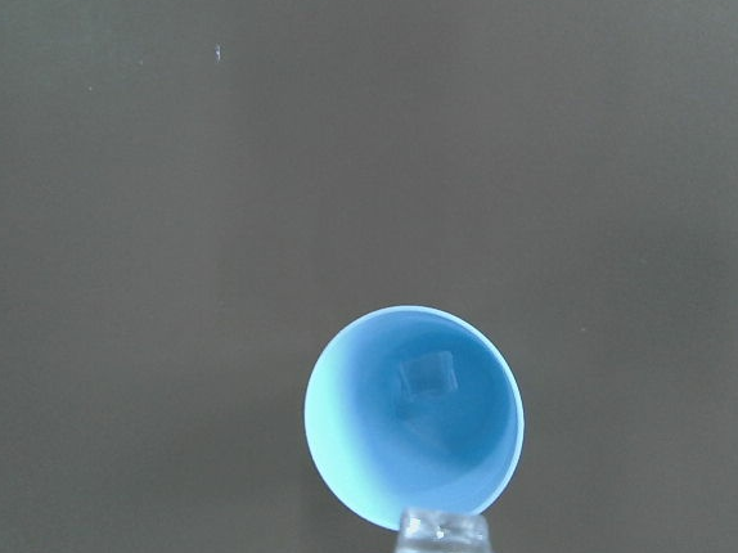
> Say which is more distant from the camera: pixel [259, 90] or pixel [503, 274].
pixel [259, 90]
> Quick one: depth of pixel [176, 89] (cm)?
34.6 cm
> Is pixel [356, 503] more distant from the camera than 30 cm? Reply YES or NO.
NO
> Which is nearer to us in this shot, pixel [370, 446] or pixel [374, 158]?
pixel [370, 446]
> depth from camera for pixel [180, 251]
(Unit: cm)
33.5 cm
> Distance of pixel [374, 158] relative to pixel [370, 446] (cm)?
14.4 cm
